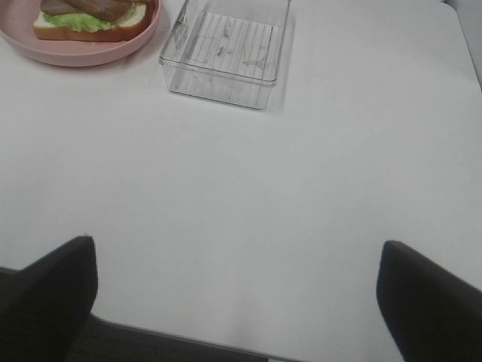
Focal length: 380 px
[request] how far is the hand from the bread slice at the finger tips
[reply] 0.429 metres in a straight line.
